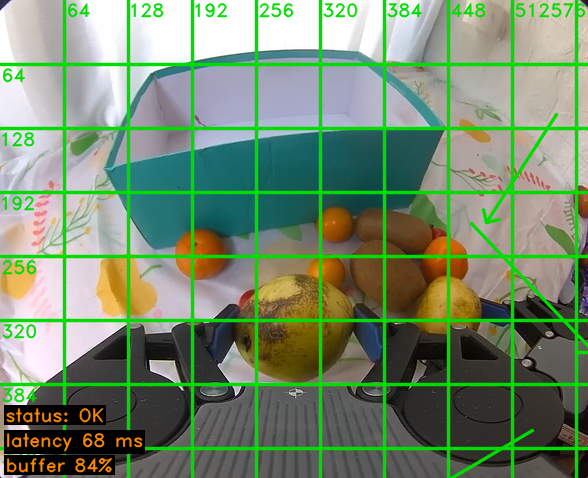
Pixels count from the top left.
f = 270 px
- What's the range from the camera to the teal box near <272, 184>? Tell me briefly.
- 0.214 metres from the camera.
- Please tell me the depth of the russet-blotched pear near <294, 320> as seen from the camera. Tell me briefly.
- About 0.113 metres from the camera.
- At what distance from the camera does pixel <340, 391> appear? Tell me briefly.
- The depth is 0.060 metres.
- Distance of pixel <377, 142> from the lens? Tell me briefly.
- Maybe 0.199 metres.
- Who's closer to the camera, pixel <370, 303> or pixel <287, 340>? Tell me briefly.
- Pixel <287, 340>, I think.
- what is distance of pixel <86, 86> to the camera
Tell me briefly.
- Approximately 0.291 metres.
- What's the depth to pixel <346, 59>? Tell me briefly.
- Maybe 0.317 metres.
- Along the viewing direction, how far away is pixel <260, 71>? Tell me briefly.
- Roughly 0.313 metres.
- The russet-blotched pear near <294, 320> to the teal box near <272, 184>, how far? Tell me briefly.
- Best guess: 0.129 metres.
